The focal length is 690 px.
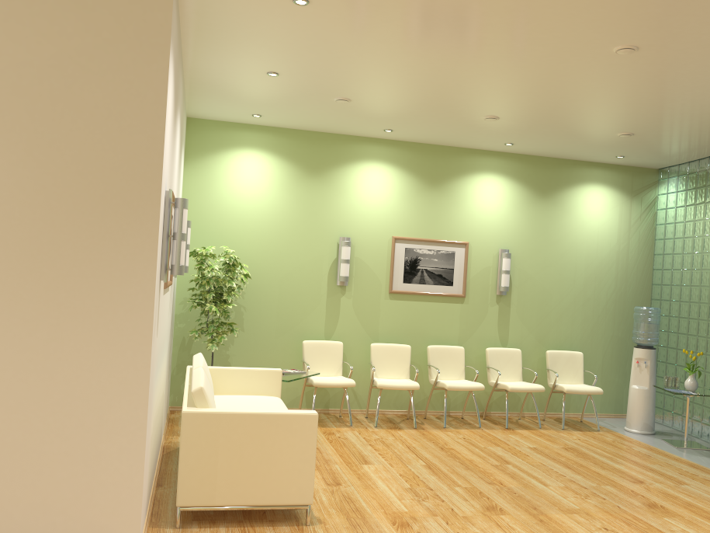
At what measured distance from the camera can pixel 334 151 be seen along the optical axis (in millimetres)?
8265

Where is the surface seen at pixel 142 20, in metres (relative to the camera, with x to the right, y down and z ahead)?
(-1.18, -1.36, 3.85)

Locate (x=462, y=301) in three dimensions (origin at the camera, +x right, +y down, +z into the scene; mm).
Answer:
(1354, 444, 8625)

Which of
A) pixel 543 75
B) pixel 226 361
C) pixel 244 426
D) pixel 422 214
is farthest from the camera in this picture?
pixel 422 214

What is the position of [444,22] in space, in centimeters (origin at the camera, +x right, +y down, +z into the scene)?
(59, -160, 455)

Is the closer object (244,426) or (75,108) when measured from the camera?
(75,108)

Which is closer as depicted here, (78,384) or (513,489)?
(78,384)

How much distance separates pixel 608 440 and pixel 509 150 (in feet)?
12.0

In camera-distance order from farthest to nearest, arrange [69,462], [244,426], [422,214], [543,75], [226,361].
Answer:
1. [422,214]
2. [226,361]
3. [543,75]
4. [244,426]
5. [69,462]

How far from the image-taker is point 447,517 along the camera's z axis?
480cm

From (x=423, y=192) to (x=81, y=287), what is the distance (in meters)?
5.39

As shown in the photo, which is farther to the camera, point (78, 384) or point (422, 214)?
point (422, 214)

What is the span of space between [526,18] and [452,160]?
13.9 feet

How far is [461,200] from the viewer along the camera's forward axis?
8625 mm

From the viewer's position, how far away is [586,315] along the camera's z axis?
29.6 ft

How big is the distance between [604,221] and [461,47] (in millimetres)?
4885

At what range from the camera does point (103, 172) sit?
12.5 feet

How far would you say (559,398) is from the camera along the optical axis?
8923 millimetres

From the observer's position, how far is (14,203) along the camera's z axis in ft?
12.1

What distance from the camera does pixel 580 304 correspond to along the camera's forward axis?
8.99 meters

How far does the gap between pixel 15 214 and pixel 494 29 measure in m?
3.18

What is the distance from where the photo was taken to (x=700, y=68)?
202 inches

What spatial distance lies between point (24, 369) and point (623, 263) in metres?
7.64
